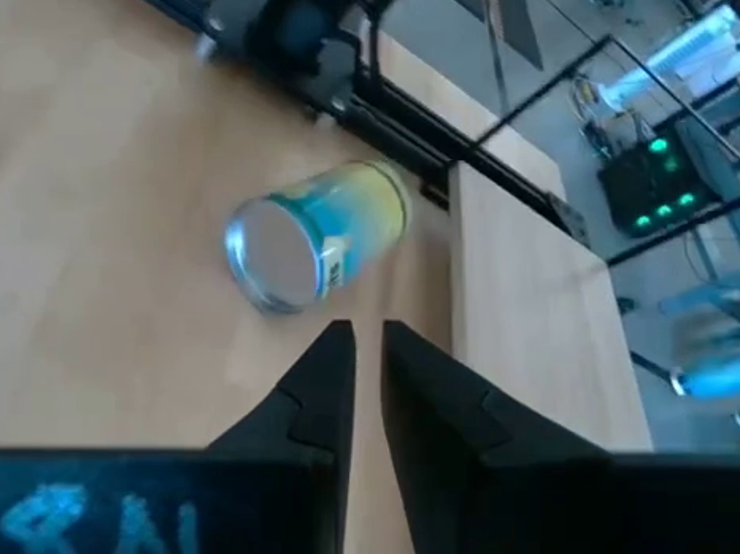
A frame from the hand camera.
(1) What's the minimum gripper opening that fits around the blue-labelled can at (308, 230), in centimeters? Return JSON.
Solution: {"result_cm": 6.1}
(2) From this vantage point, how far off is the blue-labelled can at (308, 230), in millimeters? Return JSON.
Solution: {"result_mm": 262}
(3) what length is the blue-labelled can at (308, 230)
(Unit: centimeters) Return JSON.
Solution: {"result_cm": 12.2}
